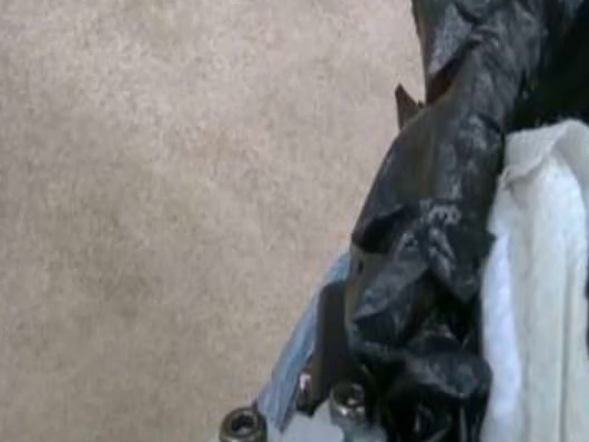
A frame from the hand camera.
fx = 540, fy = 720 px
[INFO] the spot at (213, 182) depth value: 24.3 inches
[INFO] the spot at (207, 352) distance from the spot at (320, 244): 6.8 inches
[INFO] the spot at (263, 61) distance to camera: 29.1 inches
